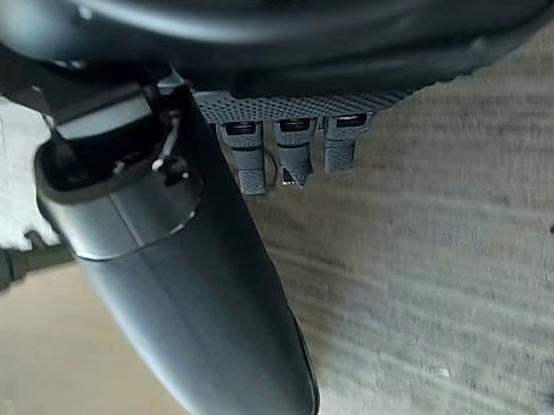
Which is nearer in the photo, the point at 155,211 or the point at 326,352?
the point at 155,211

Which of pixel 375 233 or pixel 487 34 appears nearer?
pixel 487 34

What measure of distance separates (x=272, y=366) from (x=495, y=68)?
0.619 metres

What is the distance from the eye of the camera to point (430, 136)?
626mm

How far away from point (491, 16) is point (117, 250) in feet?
0.237

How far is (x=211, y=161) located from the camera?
0.074 m

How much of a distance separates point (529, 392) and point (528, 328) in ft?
0.338

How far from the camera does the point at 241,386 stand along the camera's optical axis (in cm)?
8.9

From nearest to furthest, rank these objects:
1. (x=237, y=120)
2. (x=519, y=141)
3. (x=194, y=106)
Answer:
(x=194, y=106) < (x=237, y=120) < (x=519, y=141)

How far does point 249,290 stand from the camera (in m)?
0.083

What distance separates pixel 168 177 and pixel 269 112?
36 millimetres

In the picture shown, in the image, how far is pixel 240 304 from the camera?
0.269ft

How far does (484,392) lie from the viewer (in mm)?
635

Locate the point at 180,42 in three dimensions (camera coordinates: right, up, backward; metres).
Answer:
(-0.015, 0.025, -0.054)

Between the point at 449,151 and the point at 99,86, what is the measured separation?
0.633 metres

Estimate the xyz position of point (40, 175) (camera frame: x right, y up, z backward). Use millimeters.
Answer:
(-44, 6, -65)

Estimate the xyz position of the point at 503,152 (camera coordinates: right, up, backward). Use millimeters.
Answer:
(332, 81, -572)

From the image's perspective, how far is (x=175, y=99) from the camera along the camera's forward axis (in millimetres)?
68

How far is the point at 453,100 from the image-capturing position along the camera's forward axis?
59.9 centimetres

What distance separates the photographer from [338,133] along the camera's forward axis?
15.3 centimetres

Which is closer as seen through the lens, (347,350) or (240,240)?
(240,240)

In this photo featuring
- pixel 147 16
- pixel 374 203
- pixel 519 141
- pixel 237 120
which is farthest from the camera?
pixel 374 203

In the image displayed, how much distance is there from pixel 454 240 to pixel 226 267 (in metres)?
0.627
